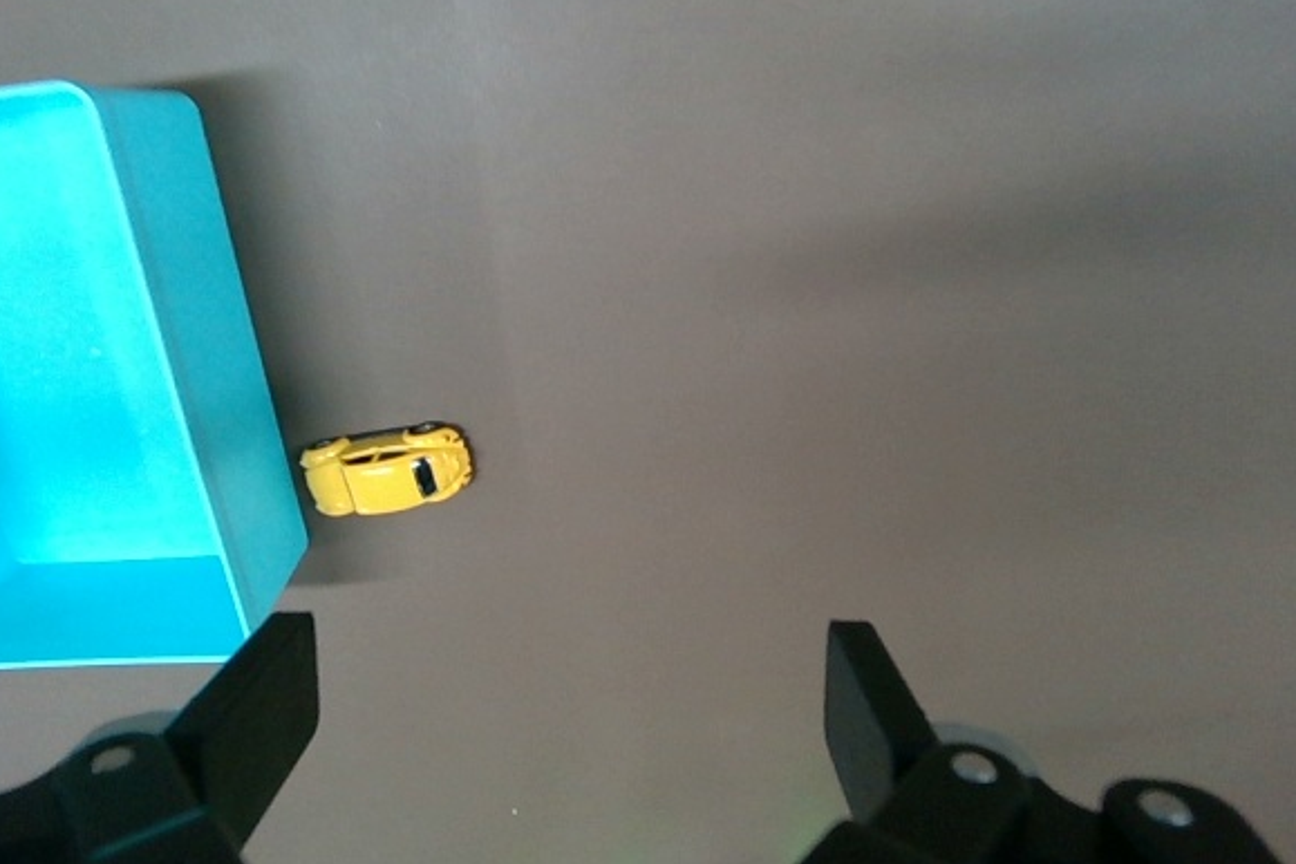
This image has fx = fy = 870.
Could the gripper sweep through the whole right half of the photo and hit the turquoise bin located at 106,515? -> No.
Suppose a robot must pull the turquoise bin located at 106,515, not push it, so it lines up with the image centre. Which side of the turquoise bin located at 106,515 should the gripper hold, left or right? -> Right.
